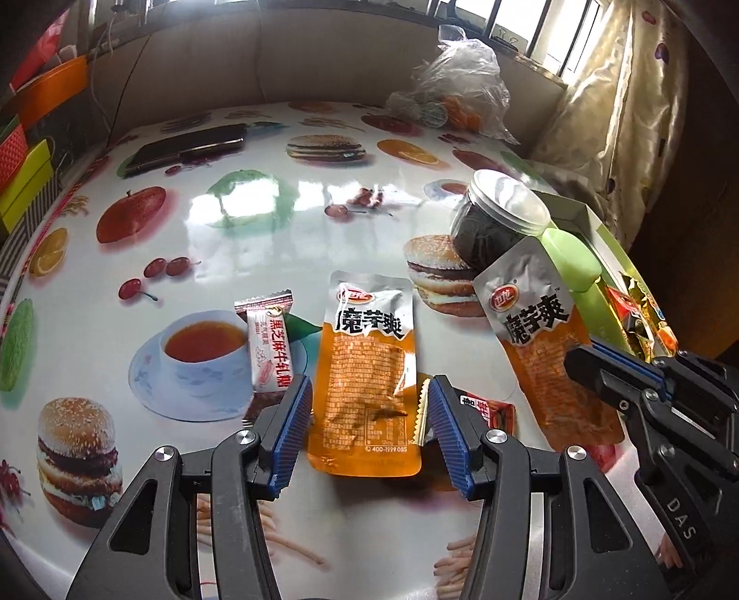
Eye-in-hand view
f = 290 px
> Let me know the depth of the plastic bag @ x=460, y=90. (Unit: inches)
13.8in
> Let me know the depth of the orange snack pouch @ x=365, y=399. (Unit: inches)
5.3in
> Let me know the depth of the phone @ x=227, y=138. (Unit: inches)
10.5in
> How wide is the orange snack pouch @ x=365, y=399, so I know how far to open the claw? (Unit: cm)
5.2cm
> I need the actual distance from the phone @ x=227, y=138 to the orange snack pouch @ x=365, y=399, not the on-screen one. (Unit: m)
0.329m
